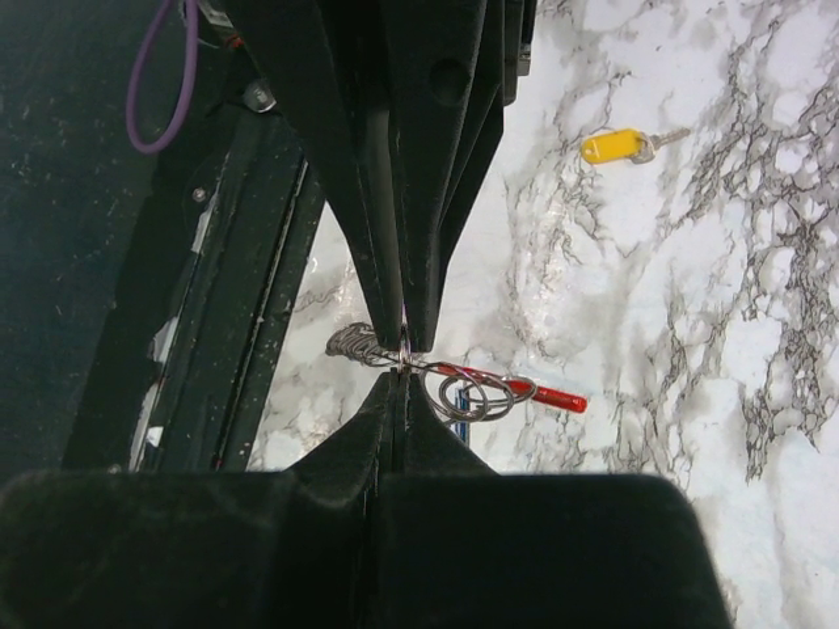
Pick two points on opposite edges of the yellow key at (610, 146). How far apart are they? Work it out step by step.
Actual span ≈ 5.1 cm
Endpoints: (581, 153), (642, 139)
Span in the image = √((642 - 581)² + (153 - 139)²) = 63 px
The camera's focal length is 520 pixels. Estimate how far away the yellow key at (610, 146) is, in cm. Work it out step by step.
Distance = focal length × actual span / span in the image = 520 × 5.1 / 63 = 42.1 cm
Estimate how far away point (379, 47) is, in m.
0.107
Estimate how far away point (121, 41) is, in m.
0.463
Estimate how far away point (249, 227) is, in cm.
43.6
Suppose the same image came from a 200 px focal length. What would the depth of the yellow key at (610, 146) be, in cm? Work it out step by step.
Distance = focal length × actual span / span in the image = 200 × 5.1 / 63 = 16.2 cm
